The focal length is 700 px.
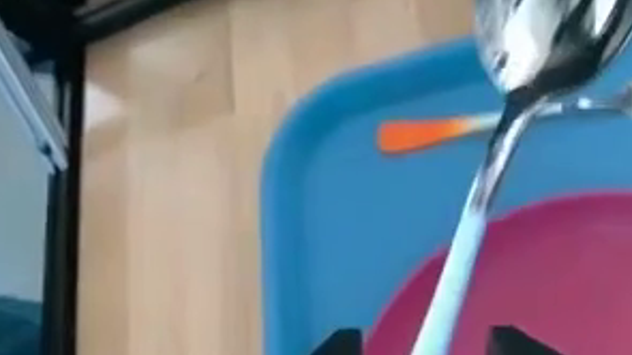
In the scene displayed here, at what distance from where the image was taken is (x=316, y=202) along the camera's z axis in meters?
0.44

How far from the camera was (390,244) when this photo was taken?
40.1 cm

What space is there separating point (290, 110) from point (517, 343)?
0.39 metres

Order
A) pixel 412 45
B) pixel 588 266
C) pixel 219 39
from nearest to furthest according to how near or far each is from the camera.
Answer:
pixel 588 266
pixel 412 45
pixel 219 39

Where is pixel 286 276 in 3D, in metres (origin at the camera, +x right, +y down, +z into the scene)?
(-0.017, 0.059, 0.412)

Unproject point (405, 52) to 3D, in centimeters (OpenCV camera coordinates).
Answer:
(5.8, -7.9, 45.0)

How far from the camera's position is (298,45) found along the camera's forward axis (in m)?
0.50

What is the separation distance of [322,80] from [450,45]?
0.10 metres

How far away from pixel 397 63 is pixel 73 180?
0.27 m

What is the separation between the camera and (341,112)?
44.9cm

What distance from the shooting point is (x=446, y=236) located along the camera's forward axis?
38.7 cm

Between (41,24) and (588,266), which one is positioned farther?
(41,24)

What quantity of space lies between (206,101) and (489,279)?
262 mm

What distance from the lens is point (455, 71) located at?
417 millimetres

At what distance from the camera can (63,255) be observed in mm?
520

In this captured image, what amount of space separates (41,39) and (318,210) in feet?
0.94

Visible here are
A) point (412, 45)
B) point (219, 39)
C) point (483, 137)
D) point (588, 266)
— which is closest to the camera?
point (588, 266)

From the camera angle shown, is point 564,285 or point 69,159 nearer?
point 564,285

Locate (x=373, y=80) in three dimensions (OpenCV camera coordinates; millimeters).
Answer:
(37, -59, 435)

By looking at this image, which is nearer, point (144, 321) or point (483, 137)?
point (483, 137)

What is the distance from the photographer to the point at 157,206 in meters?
0.51

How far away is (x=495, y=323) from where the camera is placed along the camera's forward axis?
345mm

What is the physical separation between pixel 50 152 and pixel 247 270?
20.5 centimetres
